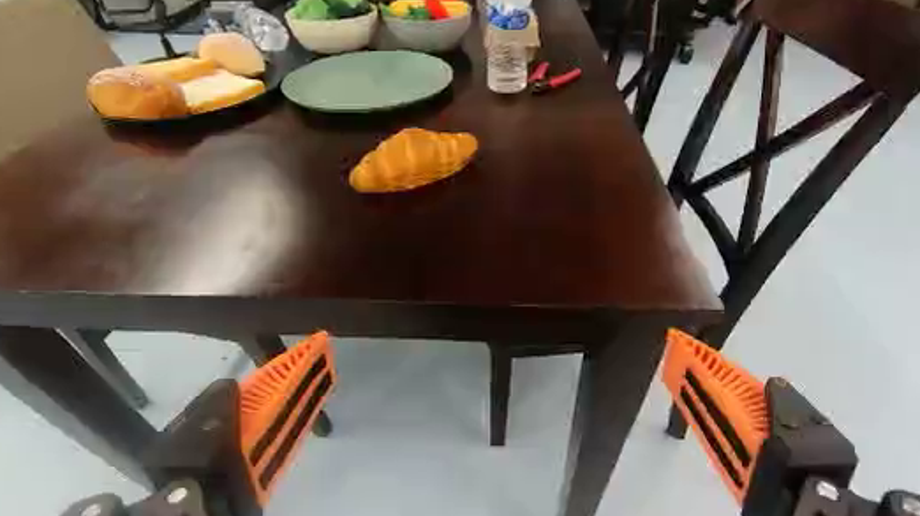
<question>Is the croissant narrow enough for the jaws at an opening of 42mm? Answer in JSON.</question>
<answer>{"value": false}</answer>
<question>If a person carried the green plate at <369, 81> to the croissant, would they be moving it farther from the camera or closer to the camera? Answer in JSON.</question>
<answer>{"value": "closer"}</answer>
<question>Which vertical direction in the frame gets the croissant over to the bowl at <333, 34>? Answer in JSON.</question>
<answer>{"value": "up"}</answer>
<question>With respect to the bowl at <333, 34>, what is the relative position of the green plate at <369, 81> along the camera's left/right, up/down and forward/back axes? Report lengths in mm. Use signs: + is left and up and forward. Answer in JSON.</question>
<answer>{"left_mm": -86, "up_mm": -116, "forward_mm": -76}</answer>
